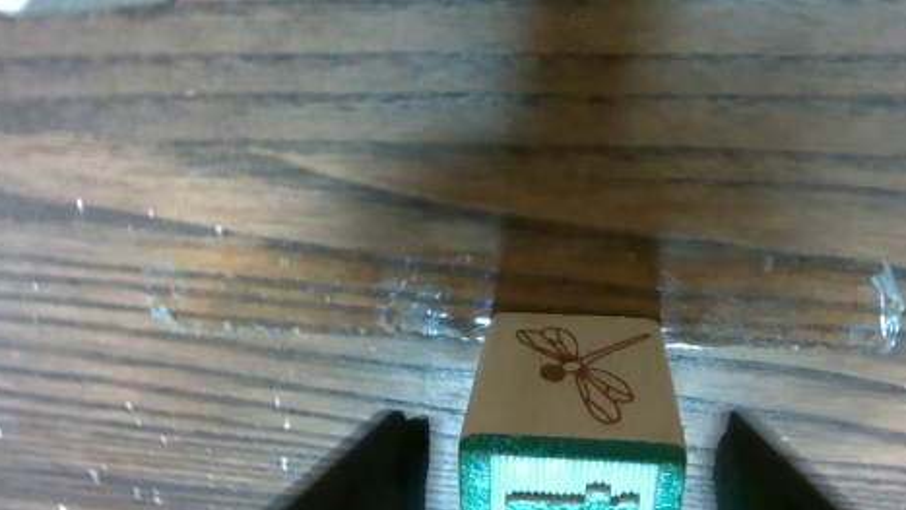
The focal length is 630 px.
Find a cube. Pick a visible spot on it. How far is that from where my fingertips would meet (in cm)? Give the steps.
Where the fingertips would meet: at (542, 448), depth ≈ 9.5 cm
Cube: at (571, 435), depth ≈ 8.2 cm
Ahead = object depth - fingertip depth = 8.2 - 9.5 = -1.3 cm
Right of the fingertips ≈ 0.4 cm
Down from the fingertips ≈ -0.6 cm
Total distance = sqrt(ahead^2 + right^2 + down^2) = sqrt((-1.3)^2 + 0.4^2 + (-0.6)^2) = 1.5 cm
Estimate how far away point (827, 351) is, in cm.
11.0
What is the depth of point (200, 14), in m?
0.095
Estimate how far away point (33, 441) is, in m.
0.128
